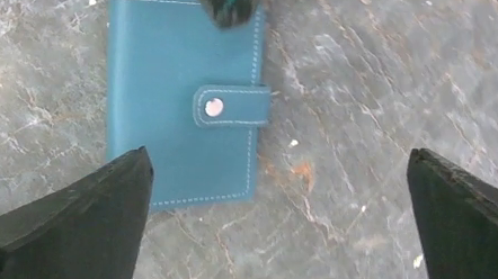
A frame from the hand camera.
**Question:** gap between jaw tips and the teal card holder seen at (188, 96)?
**Answer:** Right now, the teal card holder is 4.0 inches from the gripper tips.

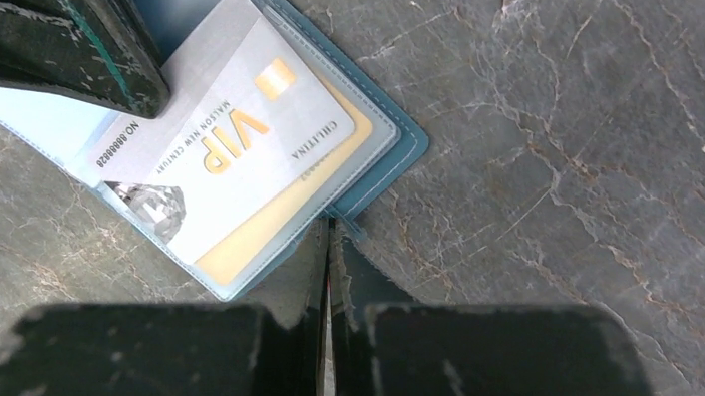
**Question:** gap between jaw tips and the gold-yellow card seen at (224, 261)?
**Answer:** Right now, the gold-yellow card seen at (224, 261) is 1.6 inches from the gripper tips.

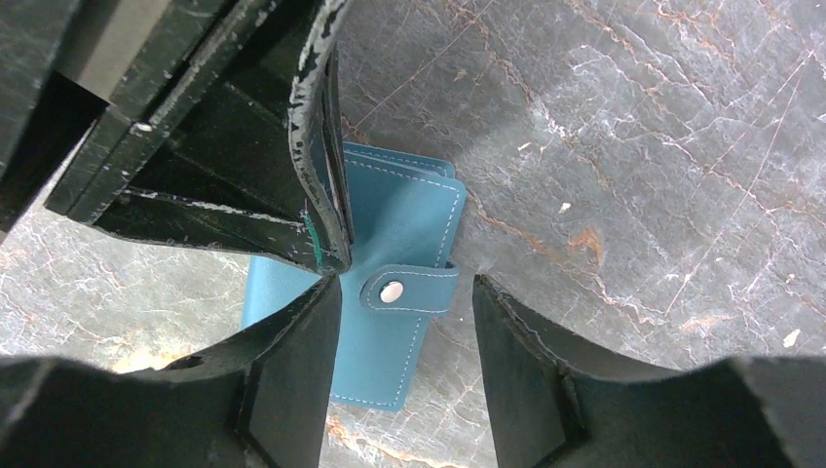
**Question:** gap between jaw tips and the card holder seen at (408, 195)?
**Answer:** Right now, the card holder is 1.3 inches from the gripper tips.

